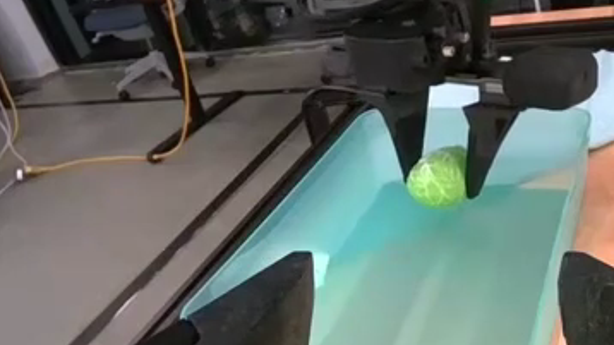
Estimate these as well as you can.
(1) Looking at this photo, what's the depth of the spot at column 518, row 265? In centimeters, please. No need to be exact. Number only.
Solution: 36
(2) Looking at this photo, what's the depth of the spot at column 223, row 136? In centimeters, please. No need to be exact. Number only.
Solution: 292
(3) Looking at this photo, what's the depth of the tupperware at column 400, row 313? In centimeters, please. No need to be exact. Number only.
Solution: 35
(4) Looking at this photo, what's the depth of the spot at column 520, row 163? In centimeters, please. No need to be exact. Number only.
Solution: 42
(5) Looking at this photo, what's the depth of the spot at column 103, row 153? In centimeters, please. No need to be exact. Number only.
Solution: 315
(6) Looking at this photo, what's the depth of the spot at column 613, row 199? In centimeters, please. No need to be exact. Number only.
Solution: 38
